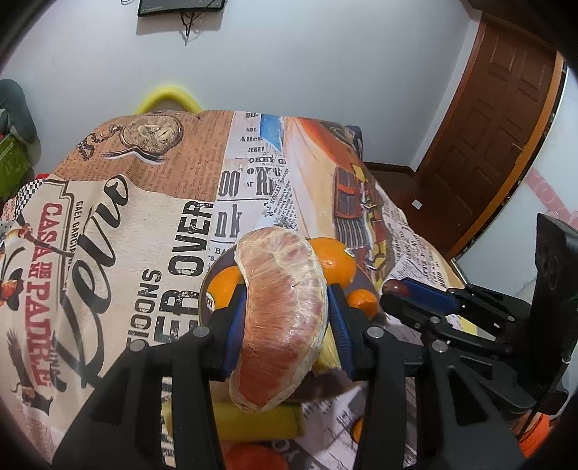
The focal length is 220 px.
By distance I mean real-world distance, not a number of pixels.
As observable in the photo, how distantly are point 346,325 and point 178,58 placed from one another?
3.957 feet

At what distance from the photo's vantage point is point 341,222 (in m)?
0.330

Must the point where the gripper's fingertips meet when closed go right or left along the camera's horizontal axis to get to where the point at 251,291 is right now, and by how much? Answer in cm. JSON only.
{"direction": "left", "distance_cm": 1.9}

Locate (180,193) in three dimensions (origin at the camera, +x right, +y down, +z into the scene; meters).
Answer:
(-0.159, -0.057, 0.293)

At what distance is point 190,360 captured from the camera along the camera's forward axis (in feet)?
0.197

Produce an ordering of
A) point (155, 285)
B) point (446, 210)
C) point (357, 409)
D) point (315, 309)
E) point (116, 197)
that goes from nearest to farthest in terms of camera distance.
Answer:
point (315, 309) → point (357, 409) → point (155, 285) → point (116, 197) → point (446, 210)

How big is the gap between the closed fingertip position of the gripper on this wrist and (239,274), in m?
0.066

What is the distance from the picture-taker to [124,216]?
0.228 metres

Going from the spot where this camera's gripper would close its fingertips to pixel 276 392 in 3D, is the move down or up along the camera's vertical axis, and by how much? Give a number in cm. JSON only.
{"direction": "down", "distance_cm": 4.3}

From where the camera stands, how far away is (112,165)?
0.829 feet

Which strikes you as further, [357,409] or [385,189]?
[385,189]

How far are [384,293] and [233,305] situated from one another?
112mm

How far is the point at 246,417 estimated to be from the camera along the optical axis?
119 mm

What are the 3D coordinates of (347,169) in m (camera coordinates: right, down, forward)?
(0.112, -0.124, 0.410)

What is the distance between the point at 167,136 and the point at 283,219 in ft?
0.886

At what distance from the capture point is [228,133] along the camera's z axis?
402 millimetres

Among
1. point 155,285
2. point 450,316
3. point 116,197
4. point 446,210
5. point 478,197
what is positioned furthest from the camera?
point 446,210

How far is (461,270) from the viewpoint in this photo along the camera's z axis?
1038mm

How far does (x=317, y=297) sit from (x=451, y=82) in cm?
226.5

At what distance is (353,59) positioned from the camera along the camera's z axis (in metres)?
0.993

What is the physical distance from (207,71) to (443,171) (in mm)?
1958

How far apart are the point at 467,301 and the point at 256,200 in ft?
0.945

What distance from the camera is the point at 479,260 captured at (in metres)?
0.917

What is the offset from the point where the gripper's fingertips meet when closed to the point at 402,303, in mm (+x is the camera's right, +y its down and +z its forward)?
(80, 15, 6)

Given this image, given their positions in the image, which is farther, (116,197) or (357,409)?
(116,197)

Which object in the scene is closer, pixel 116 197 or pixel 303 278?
pixel 303 278

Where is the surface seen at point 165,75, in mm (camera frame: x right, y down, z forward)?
(-603, -764, 750)
